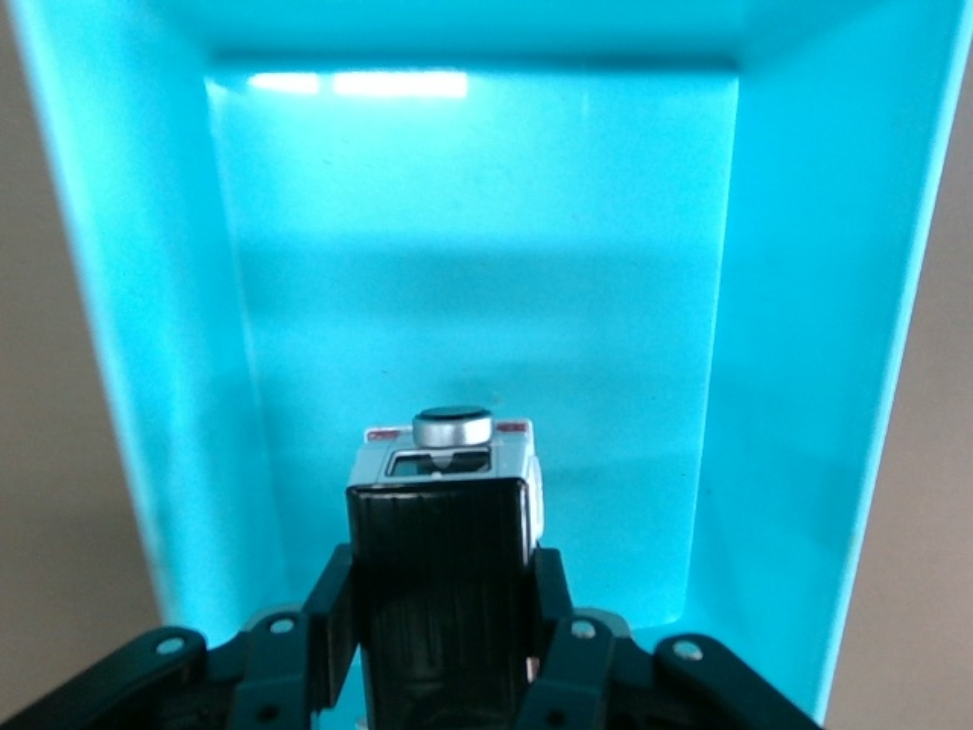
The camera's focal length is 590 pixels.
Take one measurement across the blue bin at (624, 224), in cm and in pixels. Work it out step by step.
Physical size ≈ 24.6 cm
Opposite edges: (99, 358), (899, 358)
Apparent size = 899 - 99 = 800 px
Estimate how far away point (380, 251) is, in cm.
24.9
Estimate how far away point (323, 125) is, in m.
0.23
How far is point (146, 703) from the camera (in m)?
0.10
